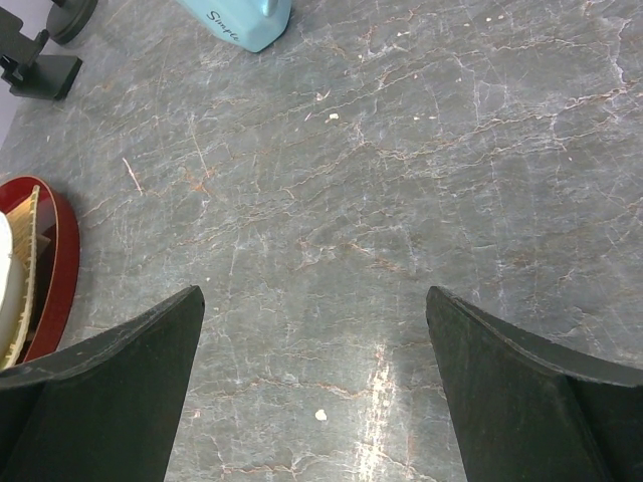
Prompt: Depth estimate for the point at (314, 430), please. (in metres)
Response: 0.227

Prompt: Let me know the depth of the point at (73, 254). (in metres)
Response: 0.397

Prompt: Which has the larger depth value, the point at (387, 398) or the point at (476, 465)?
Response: point at (387, 398)

